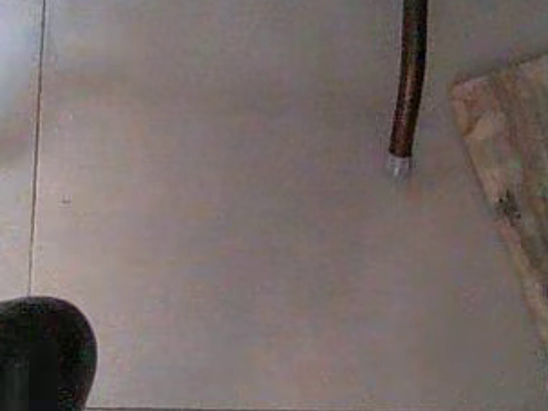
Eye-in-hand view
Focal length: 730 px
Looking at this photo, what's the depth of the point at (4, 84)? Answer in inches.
Somewhere near 25.8 in.
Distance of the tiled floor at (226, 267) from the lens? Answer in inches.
25.4 in.
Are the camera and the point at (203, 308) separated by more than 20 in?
yes
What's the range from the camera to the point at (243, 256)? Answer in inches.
Maybe 25.5 in.
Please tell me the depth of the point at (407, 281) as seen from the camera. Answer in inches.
26.3 in from the camera.
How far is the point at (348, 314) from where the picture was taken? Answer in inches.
The point at (348, 314) sits about 25.7 in away.
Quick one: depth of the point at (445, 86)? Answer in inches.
That's 28.0 in.
